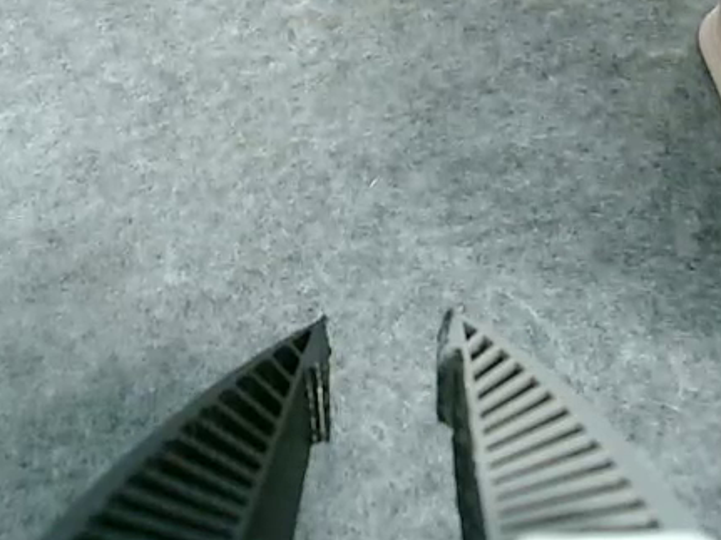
Query: Let me know the depth of point (153, 116). (in centimeters) Roughly is fine. Tell me briefly.
Result: Estimated at 25 centimetres.
Query: When you look at this picture and think about how far things are from the camera, which would you say is nearer, point (248, 275) or point (143, 86)? Tell me briefly.
Result: Point (248, 275) is the nearer one.
Query: what depth is point (305, 380) at
(in centimeters) Roughly is fine. Tell me briefly.
Result: 12 centimetres, roughly.
Query: 10 centimetres — is point (261, 22) closer than that to the camera?
Result: no
Query: I'd like the distance from the camera to point (129, 280). (in centimeters) Roughly is fine. Tell me briefly.
Result: I'd estimate 22 centimetres.
Query: Point (414, 447): less than 30 centimetres from camera?
Result: yes
